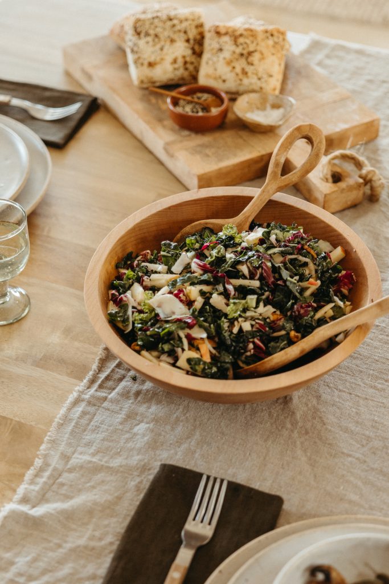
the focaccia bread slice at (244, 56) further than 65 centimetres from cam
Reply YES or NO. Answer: YES
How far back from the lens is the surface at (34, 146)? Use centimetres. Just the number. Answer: 123.5
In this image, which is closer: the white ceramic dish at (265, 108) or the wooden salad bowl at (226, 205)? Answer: wooden salad bowl
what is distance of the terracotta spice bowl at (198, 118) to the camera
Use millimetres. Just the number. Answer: 1221
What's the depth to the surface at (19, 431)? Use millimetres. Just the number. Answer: 932
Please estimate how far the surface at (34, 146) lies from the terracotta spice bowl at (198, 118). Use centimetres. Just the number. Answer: 24.3
